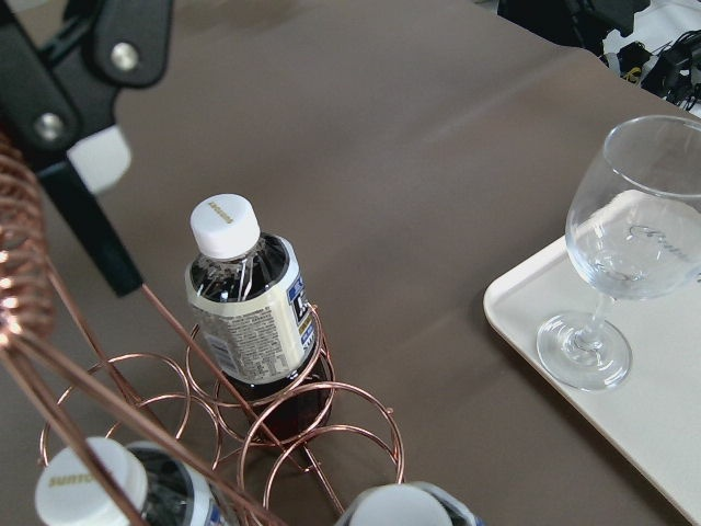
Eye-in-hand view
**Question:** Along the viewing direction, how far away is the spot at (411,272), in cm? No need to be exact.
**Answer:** 47 cm or so.

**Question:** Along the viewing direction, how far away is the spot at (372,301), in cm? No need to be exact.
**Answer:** 45 cm or so.

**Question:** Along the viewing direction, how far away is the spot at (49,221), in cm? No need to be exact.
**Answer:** 58 cm or so.

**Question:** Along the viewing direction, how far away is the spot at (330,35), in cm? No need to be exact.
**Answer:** 77 cm or so.

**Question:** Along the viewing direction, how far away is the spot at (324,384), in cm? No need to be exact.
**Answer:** 33 cm or so.

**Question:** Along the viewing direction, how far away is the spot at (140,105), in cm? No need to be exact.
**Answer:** 71 cm or so.

